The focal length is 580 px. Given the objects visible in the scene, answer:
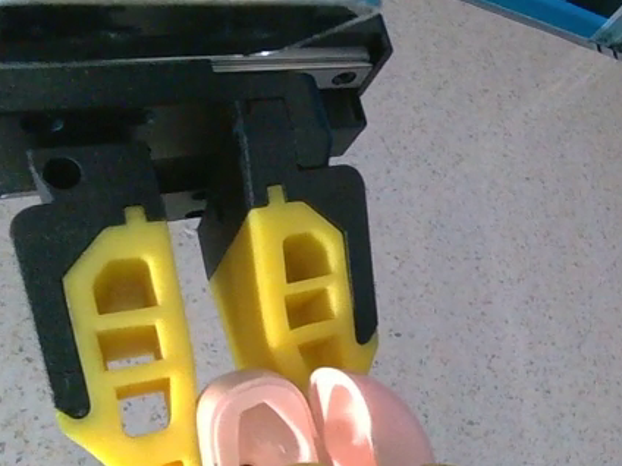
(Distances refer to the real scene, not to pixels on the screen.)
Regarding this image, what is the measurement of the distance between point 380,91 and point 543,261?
216mm

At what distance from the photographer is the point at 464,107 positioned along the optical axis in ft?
1.85

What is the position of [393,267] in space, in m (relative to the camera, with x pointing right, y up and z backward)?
(0.066, -0.027, -0.450)

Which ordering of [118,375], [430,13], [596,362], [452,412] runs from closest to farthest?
1. [118,375]
2. [452,412]
3. [596,362]
4. [430,13]

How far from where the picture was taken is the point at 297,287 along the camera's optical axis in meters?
0.13

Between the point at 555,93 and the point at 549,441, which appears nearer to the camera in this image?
the point at 549,441

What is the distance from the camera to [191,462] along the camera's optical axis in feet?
0.39

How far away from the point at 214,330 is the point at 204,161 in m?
0.25

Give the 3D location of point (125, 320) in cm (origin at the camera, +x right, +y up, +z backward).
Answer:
(-3.7, -1.8, -11.8)

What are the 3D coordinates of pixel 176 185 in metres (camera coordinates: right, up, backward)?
(-0.034, 0.012, -0.153)

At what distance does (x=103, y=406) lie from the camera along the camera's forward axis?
115mm

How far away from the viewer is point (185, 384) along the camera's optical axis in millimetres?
120

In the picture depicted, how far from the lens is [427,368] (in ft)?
1.38

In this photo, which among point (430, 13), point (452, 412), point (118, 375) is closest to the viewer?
point (118, 375)

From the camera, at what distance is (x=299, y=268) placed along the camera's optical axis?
0.466 feet

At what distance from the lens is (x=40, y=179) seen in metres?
0.12

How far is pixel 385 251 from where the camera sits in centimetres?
45.3

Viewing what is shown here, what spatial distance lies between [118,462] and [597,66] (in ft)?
2.42

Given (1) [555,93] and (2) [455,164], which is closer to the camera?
(2) [455,164]

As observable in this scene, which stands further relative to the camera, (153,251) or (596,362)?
(596,362)

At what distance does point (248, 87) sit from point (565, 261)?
18.40 inches

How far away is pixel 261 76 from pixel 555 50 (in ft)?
2.09

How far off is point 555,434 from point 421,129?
28.9 cm
